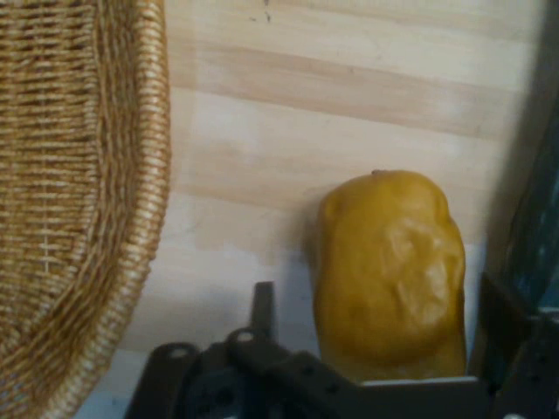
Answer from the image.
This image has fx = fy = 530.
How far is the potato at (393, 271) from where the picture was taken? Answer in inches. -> 7.3 in
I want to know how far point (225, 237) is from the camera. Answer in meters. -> 0.236 m
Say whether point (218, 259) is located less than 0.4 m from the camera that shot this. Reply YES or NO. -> YES
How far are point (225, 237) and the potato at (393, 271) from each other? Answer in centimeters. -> 8.2 cm
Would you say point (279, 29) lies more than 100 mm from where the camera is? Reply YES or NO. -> YES
